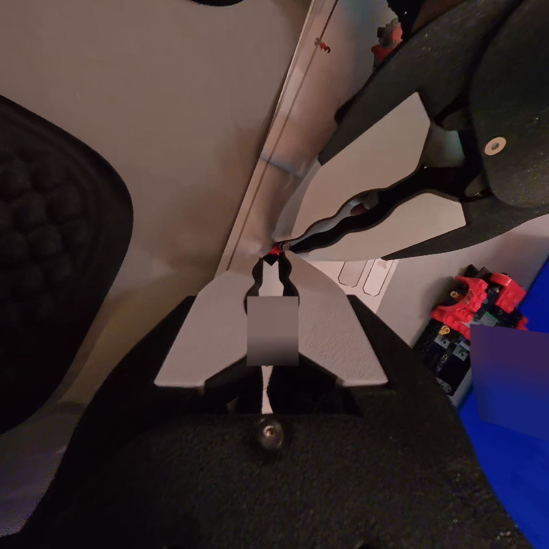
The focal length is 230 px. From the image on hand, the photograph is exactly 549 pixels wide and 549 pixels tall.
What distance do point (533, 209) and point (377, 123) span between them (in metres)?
0.078

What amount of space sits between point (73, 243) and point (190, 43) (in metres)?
0.131

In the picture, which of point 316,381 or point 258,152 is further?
point 258,152

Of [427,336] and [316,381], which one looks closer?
[316,381]

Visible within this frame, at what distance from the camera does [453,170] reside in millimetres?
109

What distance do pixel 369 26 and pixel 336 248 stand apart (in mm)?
150

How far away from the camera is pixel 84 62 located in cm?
12.4

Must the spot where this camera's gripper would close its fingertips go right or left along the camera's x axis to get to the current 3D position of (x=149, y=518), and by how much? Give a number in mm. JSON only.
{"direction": "left", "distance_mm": 20}

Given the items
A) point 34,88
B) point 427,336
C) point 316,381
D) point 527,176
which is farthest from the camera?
point 427,336

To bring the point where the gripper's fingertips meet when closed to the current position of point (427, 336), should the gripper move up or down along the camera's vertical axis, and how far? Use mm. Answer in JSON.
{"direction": "down", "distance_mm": 62}

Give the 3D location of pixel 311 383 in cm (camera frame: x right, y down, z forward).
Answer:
(1.1, 3.2, 6.9)

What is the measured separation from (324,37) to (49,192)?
18.3 cm

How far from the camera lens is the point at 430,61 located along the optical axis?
7.6cm

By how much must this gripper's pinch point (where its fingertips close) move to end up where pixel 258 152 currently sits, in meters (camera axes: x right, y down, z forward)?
(-0.009, -0.070, 0.007)

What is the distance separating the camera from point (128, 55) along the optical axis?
0.420ft

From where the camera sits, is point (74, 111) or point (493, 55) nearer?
point (493, 55)

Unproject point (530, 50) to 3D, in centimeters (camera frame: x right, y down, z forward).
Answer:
(7.5, -6.6, 6.8)

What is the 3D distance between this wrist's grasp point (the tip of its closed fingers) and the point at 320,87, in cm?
11.6

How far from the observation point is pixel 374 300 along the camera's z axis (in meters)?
0.183

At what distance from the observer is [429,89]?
3.16 inches

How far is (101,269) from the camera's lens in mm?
131

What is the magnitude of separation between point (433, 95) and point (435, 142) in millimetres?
30

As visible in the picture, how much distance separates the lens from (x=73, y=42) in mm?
122

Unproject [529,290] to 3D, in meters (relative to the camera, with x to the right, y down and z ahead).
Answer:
(0.235, 0.015, 0.212)

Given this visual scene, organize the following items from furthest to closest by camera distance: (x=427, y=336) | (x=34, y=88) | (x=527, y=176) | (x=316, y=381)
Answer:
(x=427, y=336) > (x=34, y=88) > (x=527, y=176) > (x=316, y=381)

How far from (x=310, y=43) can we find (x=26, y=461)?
1.057ft

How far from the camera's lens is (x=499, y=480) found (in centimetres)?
16.7
